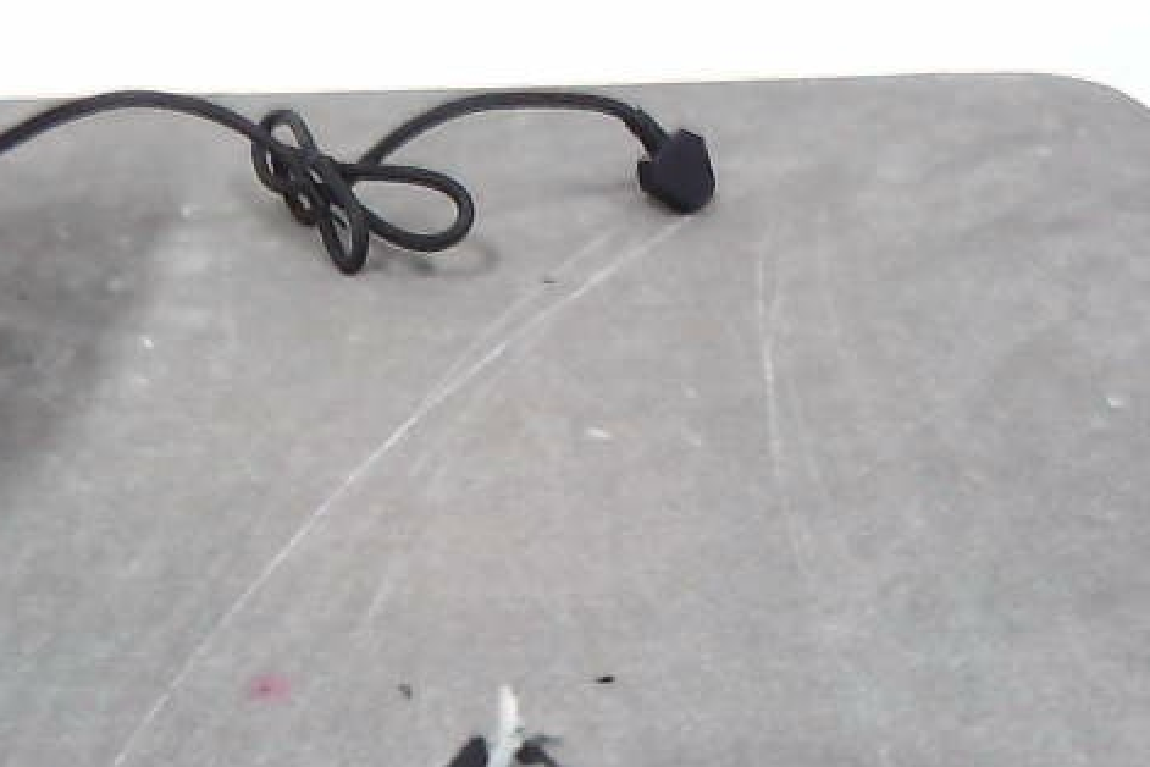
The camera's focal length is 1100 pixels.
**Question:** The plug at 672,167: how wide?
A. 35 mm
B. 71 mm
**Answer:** A

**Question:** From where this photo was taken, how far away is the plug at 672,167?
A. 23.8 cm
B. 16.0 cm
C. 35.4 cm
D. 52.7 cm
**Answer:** D

